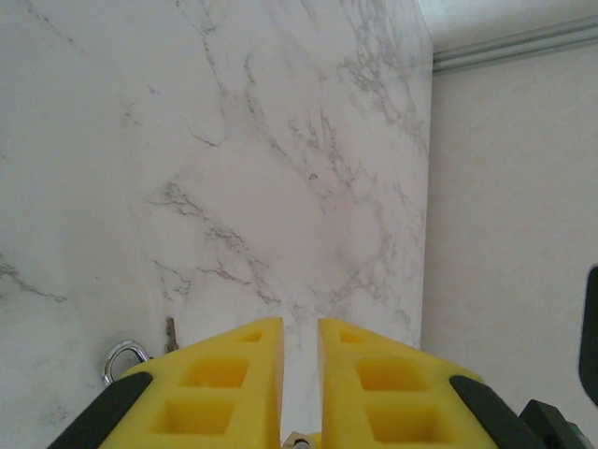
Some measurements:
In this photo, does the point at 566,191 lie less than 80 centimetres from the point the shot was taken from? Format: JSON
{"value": true}

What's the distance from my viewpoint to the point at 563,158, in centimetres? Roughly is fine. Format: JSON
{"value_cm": 61}

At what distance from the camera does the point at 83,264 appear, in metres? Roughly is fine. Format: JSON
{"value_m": 0.15}

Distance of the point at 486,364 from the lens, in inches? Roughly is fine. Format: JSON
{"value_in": 24}

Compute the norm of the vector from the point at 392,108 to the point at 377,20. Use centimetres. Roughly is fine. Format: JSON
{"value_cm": 11}

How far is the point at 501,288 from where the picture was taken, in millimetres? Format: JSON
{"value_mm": 624}

